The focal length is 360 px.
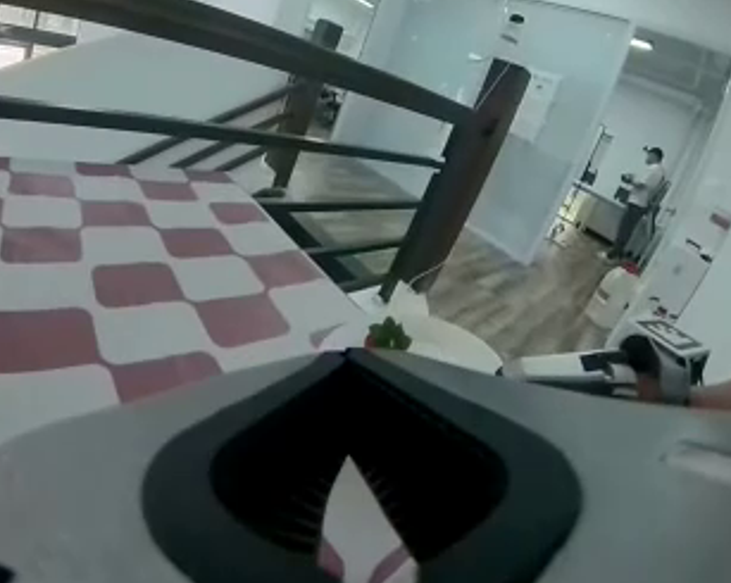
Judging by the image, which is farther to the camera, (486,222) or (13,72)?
(486,222)

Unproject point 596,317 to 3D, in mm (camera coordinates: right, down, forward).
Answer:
(1913, 303, 2862)

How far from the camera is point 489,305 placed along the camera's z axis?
2449 mm

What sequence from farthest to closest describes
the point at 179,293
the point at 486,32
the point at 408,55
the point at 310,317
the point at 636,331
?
the point at 408,55
the point at 486,32
the point at 310,317
the point at 179,293
the point at 636,331

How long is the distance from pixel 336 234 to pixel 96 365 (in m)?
2.404

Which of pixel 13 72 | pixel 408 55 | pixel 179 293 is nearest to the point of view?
pixel 179 293

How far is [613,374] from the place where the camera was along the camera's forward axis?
27.0 cm

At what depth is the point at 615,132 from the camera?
432.7 centimetres

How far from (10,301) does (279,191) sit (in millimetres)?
2466

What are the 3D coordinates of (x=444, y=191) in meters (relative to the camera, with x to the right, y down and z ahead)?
(0.356, -0.432, 1.551)

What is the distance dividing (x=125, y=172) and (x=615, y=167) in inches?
230.50

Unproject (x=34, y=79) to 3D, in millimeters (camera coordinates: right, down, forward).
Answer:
(-1611, -904, 1123)

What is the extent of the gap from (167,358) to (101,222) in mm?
222

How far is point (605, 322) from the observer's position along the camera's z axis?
2.811m

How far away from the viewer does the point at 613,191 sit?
4.627 metres

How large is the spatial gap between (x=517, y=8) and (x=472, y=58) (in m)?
0.713

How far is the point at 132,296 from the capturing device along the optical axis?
32.2cm

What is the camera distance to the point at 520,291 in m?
2.850

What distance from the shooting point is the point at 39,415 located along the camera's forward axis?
20.1cm

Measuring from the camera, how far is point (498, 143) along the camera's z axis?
5.071 ft

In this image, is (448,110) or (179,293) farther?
(448,110)

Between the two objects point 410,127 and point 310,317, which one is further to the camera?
point 410,127

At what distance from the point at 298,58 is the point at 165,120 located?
311 millimetres
